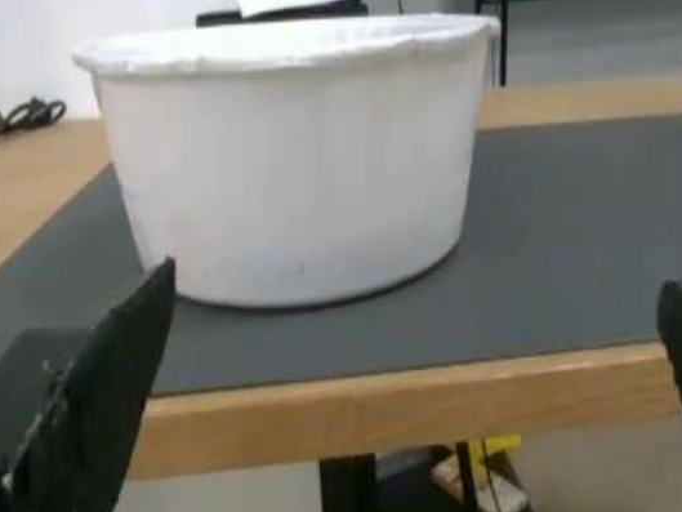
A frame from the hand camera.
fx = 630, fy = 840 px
**Question:** Okay, pixel column 366, row 62 versus pixel column 634, row 463: which one's closer to the camera?
**Answer:** pixel column 366, row 62

**Question:** distance from camera to pixel column 294, row 368? (Unit: centimetres)
**Answer:** 27.1

**Question:** What distance is pixel column 601, row 284 from the camera at? (Unit: centimetres)
**Answer:** 31.7

**Question:** What is the depth value of pixel column 582, row 373? (Unit: centimetres)
**Answer:** 26.0

